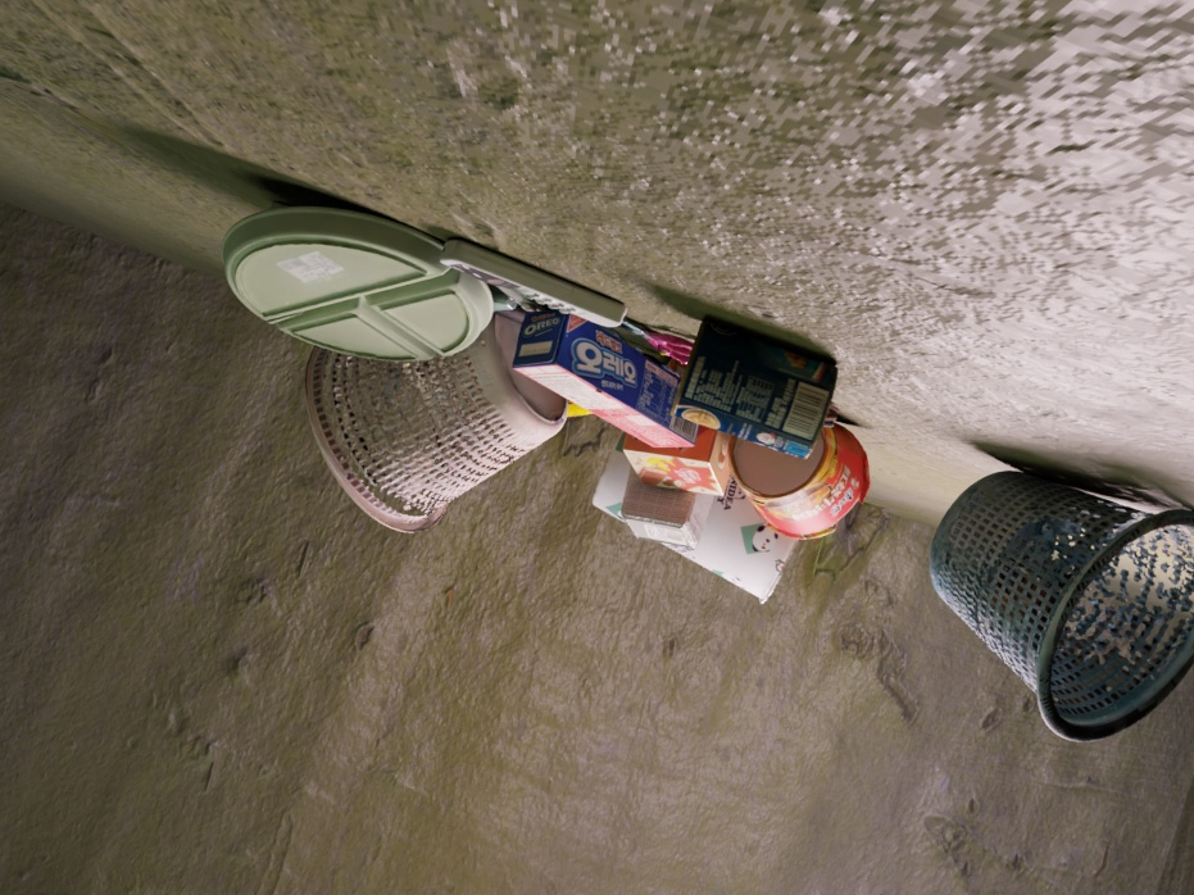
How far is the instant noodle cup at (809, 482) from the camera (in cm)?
123.9
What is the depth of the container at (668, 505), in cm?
131.2
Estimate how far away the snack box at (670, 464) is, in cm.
123.0
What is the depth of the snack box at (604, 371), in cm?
106.4
